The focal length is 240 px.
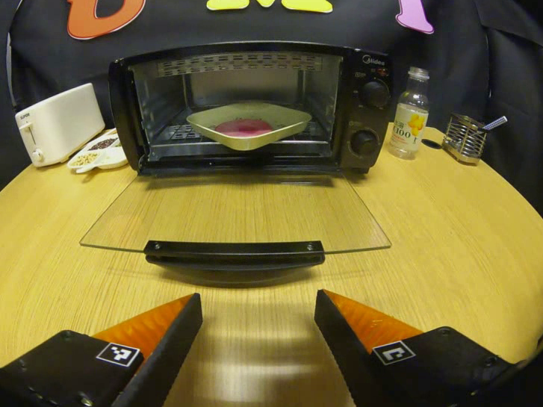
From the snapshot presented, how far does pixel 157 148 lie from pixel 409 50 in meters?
0.774

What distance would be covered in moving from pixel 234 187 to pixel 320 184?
0.114m

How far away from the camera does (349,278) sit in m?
0.193

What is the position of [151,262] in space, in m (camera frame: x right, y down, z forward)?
(-0.096, 0.055, 0.171)

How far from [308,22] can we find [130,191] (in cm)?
63.4

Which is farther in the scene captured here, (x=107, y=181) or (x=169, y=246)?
(x=107, y=181)

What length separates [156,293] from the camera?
177 millimetres

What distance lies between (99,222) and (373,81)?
38.3cm

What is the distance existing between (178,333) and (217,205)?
19.3 cm

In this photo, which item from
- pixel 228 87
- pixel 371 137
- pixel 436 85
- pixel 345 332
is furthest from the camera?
pixel 436 85

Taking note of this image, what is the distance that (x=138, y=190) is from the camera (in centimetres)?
29.6

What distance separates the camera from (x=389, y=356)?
64mm

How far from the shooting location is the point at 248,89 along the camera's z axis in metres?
0.474

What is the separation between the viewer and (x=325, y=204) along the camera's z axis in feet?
0.906

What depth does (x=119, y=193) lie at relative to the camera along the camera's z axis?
293 millimetres

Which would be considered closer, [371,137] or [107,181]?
[371,137]

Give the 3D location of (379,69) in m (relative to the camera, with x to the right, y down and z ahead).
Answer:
(0.126, -0.174, 0.213)

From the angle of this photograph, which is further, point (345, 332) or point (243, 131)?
point (243, 131)

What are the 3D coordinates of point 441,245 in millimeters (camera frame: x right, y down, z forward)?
(188, 53, 211)

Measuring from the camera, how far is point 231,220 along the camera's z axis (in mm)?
255

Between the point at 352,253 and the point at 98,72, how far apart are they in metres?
0.764

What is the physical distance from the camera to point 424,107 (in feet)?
1.029

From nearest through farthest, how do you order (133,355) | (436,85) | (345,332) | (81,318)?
(133,355) → (345,332) → (81,318) → (436,85)
